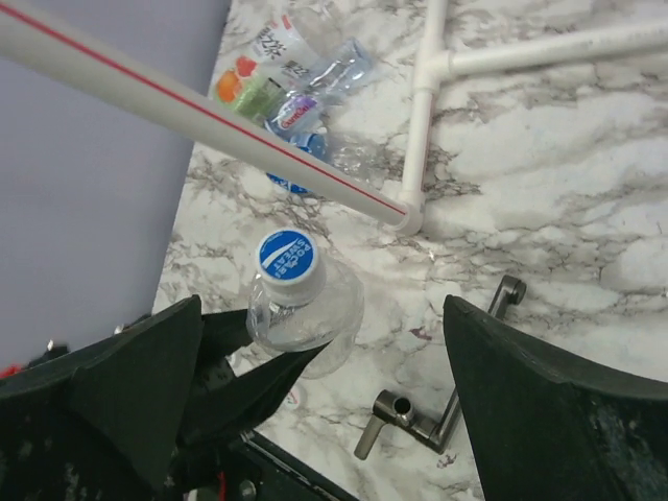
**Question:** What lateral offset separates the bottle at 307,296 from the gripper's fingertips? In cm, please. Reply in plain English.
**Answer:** The arm's lateral step to align the jaws with the bottle at 307,296 is 0.8 cm left.

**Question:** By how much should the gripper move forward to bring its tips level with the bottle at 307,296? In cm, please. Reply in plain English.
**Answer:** In the pointing direction, the distance still to close between the jaws and the bottle at 307,296 is 2.8 cm.

